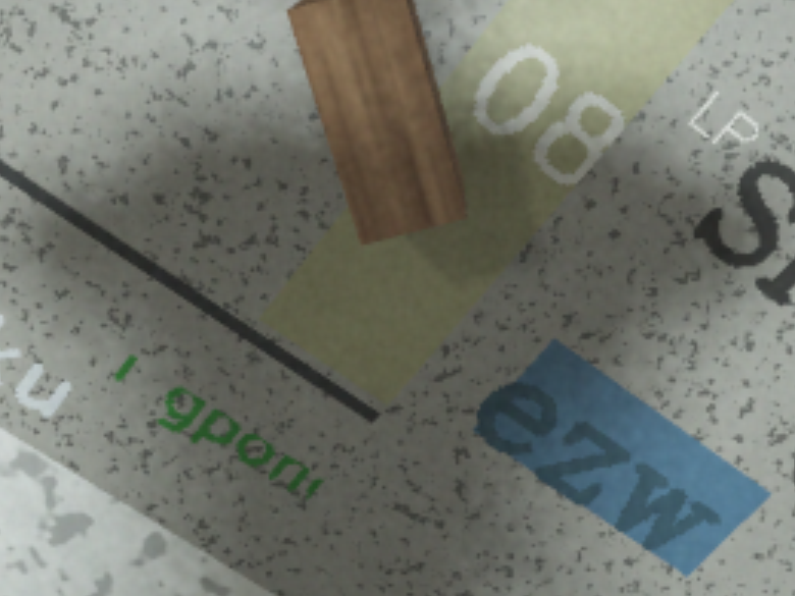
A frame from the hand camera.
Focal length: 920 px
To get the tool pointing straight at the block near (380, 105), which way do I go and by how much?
0.003 m left / 0.018 m up
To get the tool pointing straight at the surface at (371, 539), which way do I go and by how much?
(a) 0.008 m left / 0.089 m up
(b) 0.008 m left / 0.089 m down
(b)
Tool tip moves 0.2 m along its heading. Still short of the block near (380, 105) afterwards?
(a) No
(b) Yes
(a)
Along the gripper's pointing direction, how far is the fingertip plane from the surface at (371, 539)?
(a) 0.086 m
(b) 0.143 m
(a)
